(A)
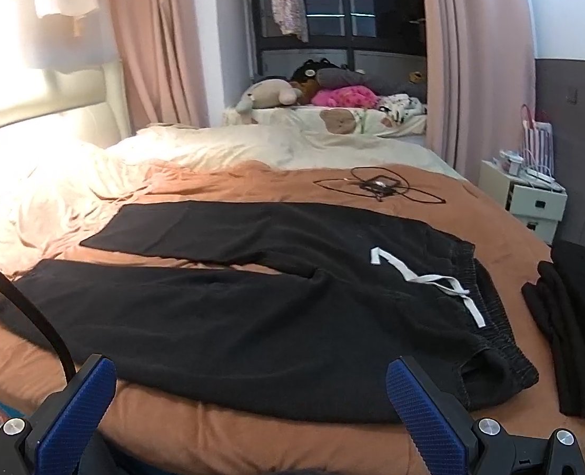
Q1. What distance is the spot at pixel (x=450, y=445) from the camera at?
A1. 6.5 cm.

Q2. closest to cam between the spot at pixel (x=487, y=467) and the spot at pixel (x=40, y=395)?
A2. The spot at pixel (x=487, y=467).

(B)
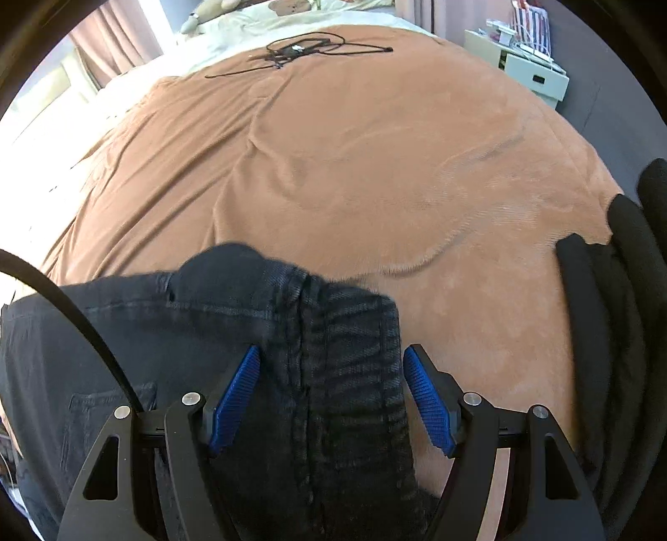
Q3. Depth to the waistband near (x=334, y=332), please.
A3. 11.6 cm.

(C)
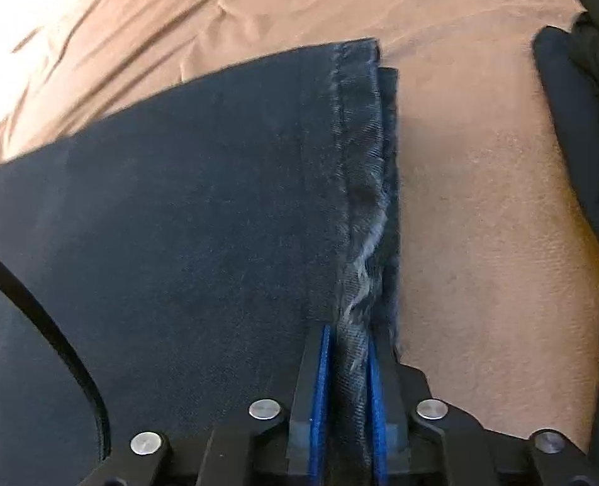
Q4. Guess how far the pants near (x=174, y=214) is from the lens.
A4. 19.1 cm.

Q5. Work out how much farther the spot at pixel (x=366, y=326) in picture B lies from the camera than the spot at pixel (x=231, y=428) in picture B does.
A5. 4.6 cm.

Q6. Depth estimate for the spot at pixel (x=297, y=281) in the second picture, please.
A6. 12.3 cm.

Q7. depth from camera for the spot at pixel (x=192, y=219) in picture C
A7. 18.5 cm.

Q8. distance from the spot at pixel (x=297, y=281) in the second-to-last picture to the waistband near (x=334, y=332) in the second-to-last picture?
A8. 2.9 cm.

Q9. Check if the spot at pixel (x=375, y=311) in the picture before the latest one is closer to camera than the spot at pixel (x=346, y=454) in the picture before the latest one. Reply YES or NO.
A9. NO.

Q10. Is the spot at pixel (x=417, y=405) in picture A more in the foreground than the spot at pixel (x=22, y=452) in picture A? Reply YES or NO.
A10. NO.

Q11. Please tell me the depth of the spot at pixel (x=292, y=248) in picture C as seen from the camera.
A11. 15.6 cm.

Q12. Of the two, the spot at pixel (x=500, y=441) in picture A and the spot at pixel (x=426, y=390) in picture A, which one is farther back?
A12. The spot at pixel (x=426, y=390) in picture A.

